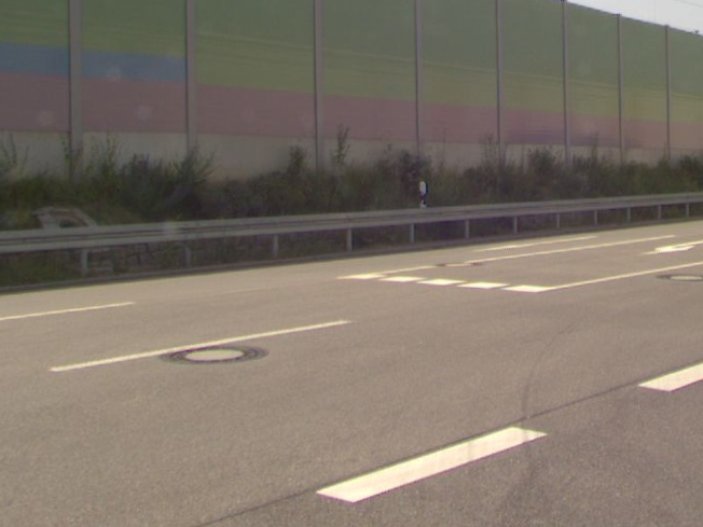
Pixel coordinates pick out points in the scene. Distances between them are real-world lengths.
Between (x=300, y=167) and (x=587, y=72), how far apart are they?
45.9 ft

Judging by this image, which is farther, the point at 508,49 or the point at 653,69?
the point at 653,69

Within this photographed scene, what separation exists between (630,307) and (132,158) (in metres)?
13.0

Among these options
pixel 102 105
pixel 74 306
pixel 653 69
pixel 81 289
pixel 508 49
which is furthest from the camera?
pixel 653 69

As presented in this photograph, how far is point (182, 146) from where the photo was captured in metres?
22.6

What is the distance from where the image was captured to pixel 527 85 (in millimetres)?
31794

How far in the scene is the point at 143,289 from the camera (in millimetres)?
14480

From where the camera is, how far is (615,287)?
13.1 meters

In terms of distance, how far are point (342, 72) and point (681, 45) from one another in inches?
761

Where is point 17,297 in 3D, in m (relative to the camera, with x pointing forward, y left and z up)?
(14.09, 4.11, -0.38)

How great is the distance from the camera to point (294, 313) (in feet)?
36.6

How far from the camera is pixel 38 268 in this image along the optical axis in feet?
56.8

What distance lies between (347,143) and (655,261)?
35.5ft

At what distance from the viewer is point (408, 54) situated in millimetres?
27652

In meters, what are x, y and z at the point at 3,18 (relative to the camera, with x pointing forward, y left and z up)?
(19.54, 6.11, 4.22)

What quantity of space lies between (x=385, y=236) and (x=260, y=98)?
4120mm

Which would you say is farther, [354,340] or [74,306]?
[74,306]

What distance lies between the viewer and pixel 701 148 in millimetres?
41189

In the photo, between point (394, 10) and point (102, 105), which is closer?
point (102, 105)

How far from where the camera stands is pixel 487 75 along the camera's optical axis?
99.3ft

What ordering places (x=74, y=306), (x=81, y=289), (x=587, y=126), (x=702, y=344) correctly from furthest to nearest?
(x=587, y=126) → (x=81, y=289) → (x=74, y=306) → (x=702, y=344)

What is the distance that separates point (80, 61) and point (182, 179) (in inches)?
112

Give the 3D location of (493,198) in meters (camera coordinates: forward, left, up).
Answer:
(28.74, -3.91, 1.70)
